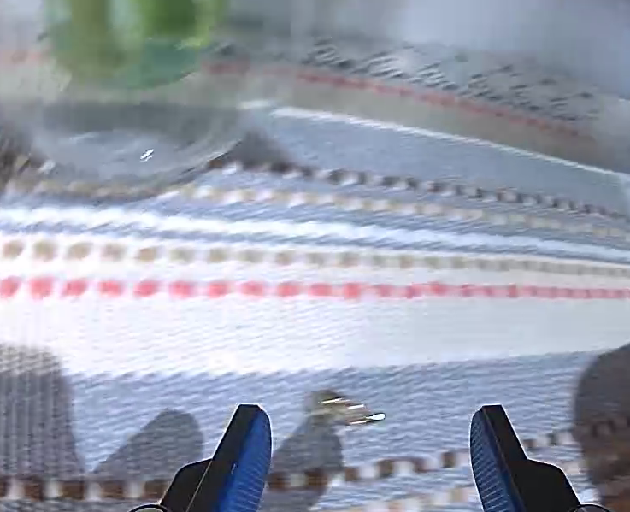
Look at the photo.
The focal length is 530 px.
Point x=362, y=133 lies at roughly 25.2 cm from the camera.
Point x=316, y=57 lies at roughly 26.8 cm from the camera.
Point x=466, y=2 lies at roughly 26.1 cm from the camera.
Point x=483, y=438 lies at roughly 10.0 cm from the camera.
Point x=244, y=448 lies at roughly 9.8 cm from the camera.
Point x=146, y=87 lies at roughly 18.6 cm from the camera.
